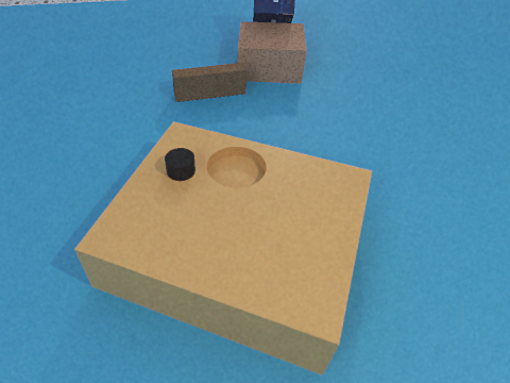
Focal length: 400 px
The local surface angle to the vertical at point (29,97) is 90 degrees.
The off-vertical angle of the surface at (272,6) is 43 degrees.
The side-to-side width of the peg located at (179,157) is 2.1 cm.
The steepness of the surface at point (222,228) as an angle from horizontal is 0 degrees.
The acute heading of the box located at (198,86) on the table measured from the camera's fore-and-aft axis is 71 degrees.
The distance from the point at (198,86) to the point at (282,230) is 22.3 cm.
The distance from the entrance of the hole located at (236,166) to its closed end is 0.9 cm.
